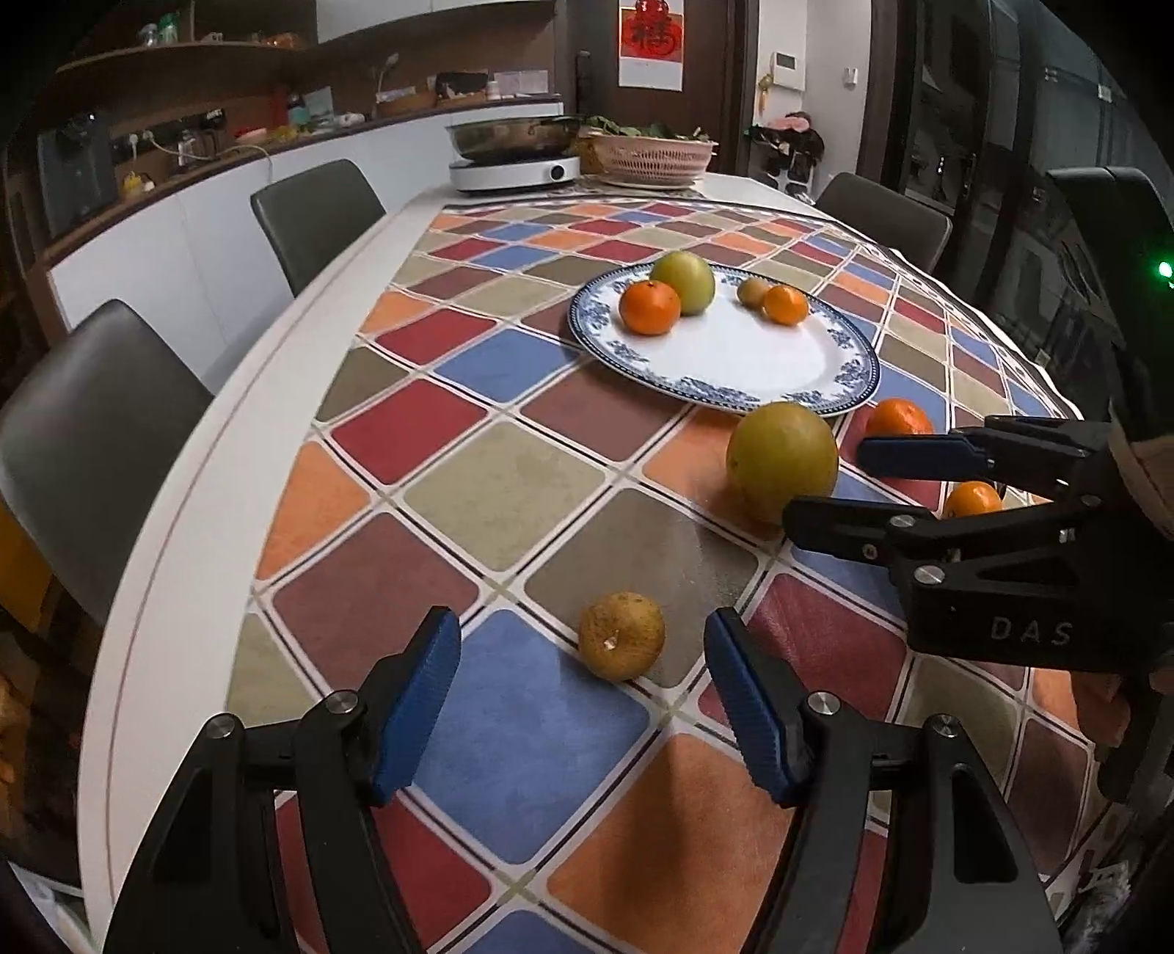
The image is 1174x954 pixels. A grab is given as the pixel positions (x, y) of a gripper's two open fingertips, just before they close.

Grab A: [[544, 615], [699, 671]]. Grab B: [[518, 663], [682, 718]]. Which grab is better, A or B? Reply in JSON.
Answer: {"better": "A", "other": "slips"}

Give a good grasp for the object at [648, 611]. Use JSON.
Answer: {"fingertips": [[545, 634], [693, 660]]}

